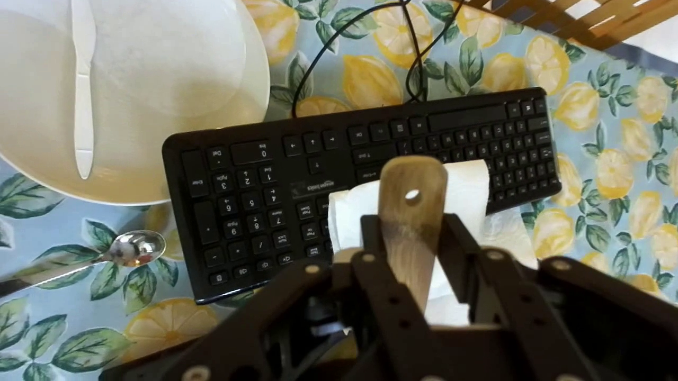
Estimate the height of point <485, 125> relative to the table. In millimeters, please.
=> 30 mm.
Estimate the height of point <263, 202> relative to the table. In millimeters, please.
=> 42 mm.
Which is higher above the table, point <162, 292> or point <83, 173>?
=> Point <83, 173>.
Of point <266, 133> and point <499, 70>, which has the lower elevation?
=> Point <499, 70>.
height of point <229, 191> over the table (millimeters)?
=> 43 mm.
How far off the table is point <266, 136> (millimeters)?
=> 41 mm.
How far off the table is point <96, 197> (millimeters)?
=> 28 mm.
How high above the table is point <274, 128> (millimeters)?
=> 41 mm.
